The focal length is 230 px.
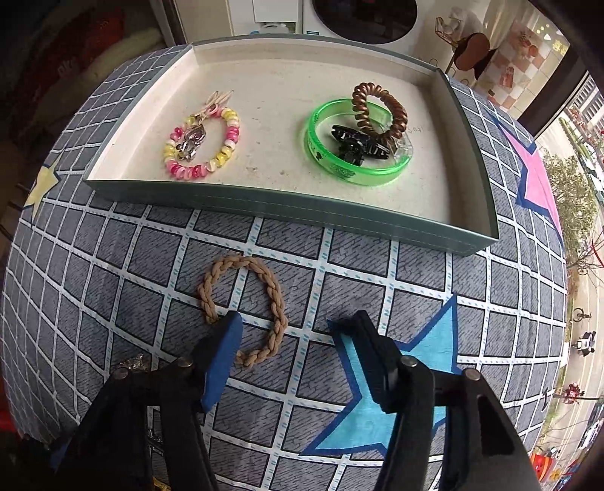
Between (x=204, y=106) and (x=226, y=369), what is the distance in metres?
0.211

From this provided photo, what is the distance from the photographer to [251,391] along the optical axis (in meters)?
0.114

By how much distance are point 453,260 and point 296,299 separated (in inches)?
4.36

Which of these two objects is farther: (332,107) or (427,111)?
(427,111)

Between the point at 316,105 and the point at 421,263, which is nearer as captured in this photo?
the point at 421,263

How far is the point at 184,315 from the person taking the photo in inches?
4.94

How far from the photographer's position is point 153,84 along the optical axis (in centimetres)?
15.0

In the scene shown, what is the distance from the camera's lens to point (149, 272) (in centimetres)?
13.2

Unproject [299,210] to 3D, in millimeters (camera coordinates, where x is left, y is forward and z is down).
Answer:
(-2, 120, -25)

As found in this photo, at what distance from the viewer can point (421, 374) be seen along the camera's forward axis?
6.5 centimetres

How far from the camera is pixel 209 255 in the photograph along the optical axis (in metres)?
0.135

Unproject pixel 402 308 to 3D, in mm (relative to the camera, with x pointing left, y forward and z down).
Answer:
(-64, 126, 30)

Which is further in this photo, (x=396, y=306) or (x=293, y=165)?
(x=293, y=165)

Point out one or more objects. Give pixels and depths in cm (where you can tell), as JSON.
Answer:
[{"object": "green bangle", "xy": [357, 174]}, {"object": "tray", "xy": [286, 205], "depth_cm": 11.7}, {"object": "pink-yellow bead bracelet", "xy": [203, 144]}, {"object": "brown spiral tie", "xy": [378, 108]}, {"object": "braided tan hair tie", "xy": [245, 306]}]

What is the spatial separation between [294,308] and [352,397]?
6.3 cm

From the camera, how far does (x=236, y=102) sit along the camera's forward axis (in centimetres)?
16.7

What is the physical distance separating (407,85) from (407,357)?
267 mm

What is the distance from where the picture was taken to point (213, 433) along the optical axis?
0.106 metres
